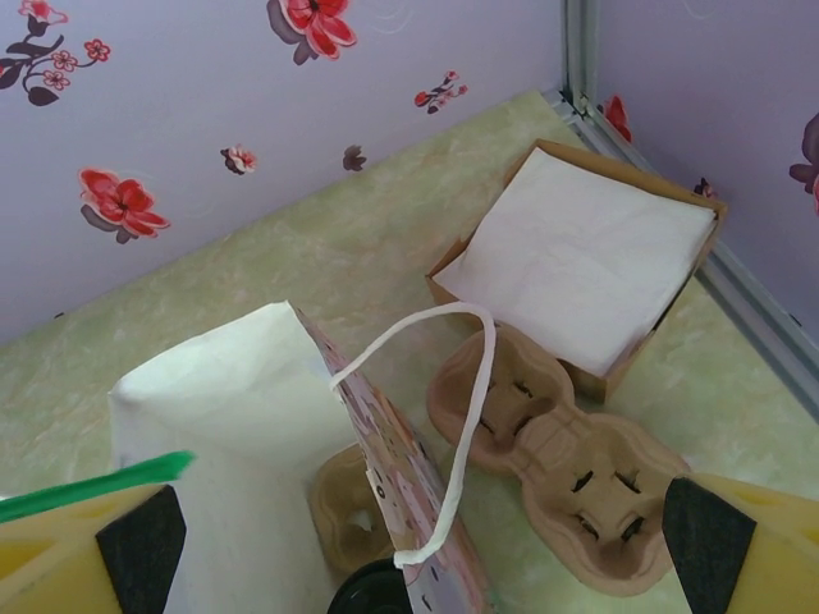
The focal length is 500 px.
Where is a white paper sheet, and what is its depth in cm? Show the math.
Pixel: (579, 259)
Endpoints: (496, 203), (670, 304)
Apparent span = sqrt((670 - 496)^2 + (304 - 203)^2) = 201 px
Actual span: about 20.5 cm
Distance from the camera = focal length * actual span / apparent span = 500 * 20.5 / 201 = 51.0 cm
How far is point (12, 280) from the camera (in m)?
0.648
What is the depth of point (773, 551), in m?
0.066
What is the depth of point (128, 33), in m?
0.475
